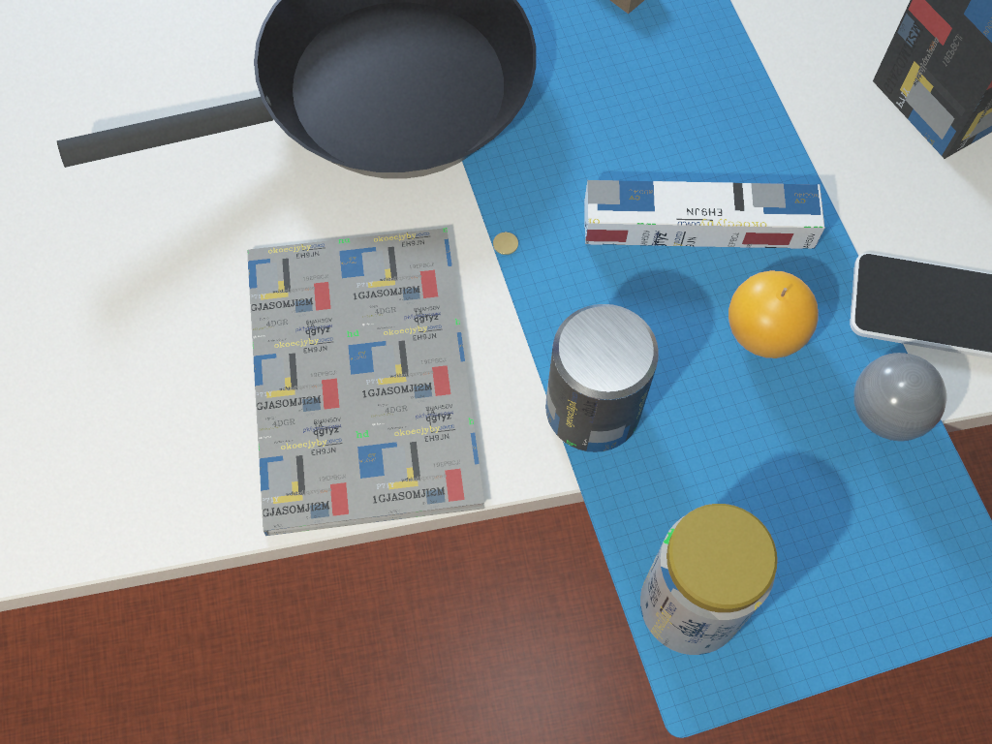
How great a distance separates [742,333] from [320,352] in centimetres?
32.8

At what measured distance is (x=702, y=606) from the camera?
0.751 metres

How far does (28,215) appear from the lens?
100.9 centimetres

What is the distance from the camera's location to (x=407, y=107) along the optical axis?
1.053m

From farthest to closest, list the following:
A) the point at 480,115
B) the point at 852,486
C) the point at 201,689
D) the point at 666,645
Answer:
1. the point at 201,689
2. the point at 480,115
3. the point at 852,486
4. the point at 666,645

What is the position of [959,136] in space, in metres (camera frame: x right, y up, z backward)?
(0.389, 0.198, -1.014)

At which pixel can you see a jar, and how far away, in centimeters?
(708, 578), 74.9 centimeters

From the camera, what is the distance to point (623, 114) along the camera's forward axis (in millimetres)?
1058

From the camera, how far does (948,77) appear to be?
3.240ft

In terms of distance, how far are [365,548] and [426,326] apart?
0.633m

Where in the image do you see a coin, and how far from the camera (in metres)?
(506, 243), 0.999 metres

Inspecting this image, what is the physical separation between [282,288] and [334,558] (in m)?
0.627

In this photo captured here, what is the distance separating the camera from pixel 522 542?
5.014 feet

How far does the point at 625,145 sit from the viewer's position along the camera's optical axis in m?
1.044

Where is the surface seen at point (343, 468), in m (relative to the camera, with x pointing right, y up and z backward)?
(-0.114, -0.072, -0.905)

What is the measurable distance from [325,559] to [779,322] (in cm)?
79.1

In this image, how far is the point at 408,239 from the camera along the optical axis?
988 millimetres

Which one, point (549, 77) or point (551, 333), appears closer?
point (551, 333)
